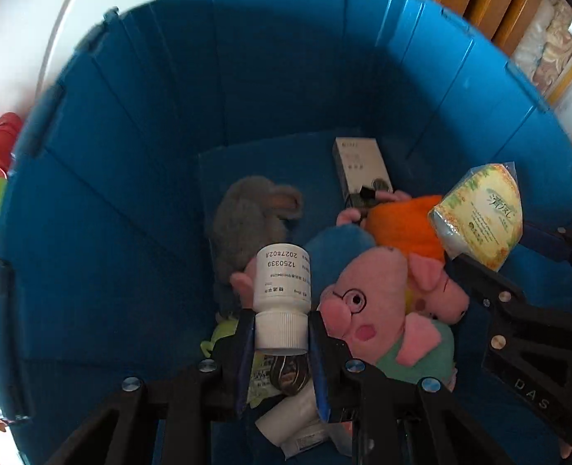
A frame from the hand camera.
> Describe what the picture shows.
A black gripper holds a white bottle upside down above a blue bin containing plush toys and other small items, while another gripper at the right holds a small packet.
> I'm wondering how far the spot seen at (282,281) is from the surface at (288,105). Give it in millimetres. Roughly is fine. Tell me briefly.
322 mm or so.
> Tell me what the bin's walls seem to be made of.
Blue plastic
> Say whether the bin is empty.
No, there are plush toys and other items in it.
